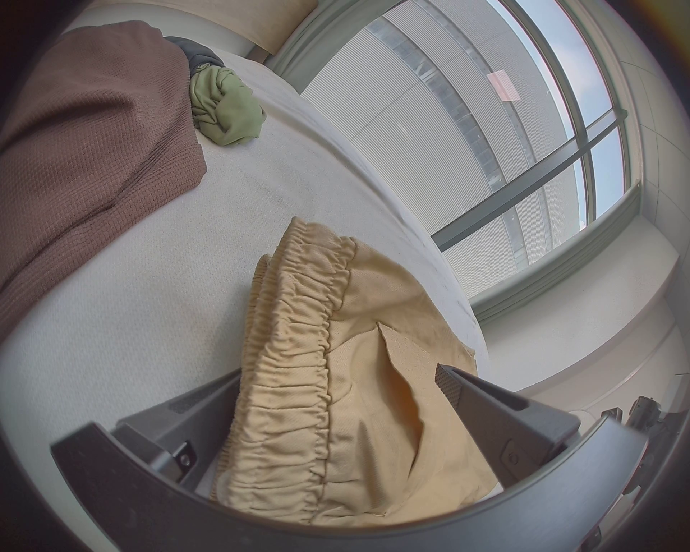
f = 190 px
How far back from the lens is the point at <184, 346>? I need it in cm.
About 6.2 cm.
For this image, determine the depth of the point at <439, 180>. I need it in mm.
The point at <439, 180> sits about 1083 mm away.
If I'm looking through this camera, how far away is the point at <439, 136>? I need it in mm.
The camera is 893 mm from the point at <439, 136>.
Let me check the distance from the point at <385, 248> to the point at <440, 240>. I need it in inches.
Approximately 47.7 in.
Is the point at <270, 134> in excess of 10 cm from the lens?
Yes.
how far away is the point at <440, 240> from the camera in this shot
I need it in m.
1.298 m or so.
